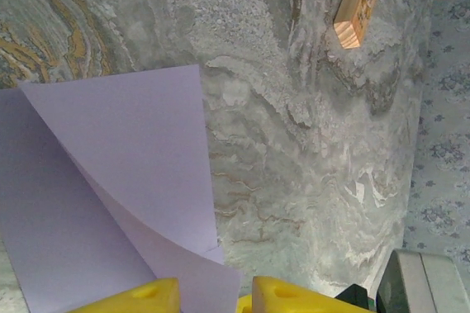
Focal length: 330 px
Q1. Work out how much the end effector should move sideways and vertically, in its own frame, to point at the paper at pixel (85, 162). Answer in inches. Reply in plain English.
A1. The in-plane displacement from the gripper axis to the paper at pixel (85, 162) amounts to 2.0 in left and 0.8 in up.

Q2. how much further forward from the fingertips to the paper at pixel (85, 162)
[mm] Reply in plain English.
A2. The axial distance from the jaws to the paper at pixel (85, 162) is 47 mm.

